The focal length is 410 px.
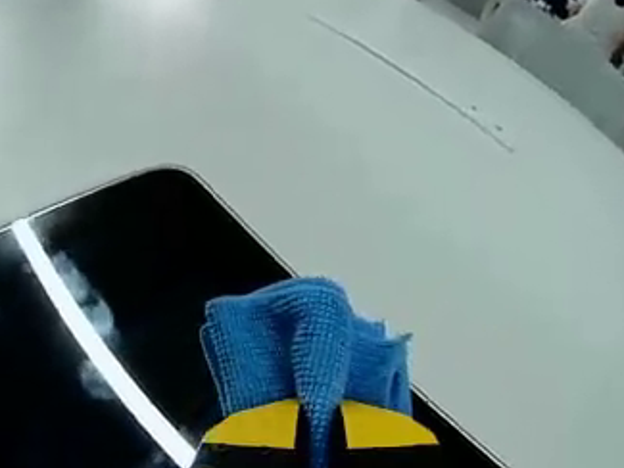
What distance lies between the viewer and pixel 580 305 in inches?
9.36

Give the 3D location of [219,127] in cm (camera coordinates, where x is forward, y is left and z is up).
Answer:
(22.6, 5.3, 6.2)

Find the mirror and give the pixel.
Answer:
(25, 371)

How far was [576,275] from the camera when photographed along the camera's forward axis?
0.866 feet

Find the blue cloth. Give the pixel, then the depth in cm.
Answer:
(304, 336), 11.5 cm

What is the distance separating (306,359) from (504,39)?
103.2cm

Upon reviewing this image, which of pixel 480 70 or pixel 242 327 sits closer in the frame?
pixel 242 327

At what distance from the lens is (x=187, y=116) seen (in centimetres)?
22.2

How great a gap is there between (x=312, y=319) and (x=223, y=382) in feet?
0.113

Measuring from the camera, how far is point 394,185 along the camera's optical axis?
24.7cm

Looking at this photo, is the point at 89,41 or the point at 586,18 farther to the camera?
the point at 586,18

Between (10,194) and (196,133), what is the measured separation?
108 millimetres

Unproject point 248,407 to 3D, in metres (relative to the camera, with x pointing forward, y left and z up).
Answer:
(0.112, 0.018, -0.052)

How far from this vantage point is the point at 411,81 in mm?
407

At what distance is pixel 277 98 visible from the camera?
0.271 m

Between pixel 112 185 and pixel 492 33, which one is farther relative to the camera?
pixel 492 33

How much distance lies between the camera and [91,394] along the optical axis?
10.5 centimetres

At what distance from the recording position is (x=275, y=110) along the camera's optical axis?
10.22 inches

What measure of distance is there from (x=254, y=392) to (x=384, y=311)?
79mm
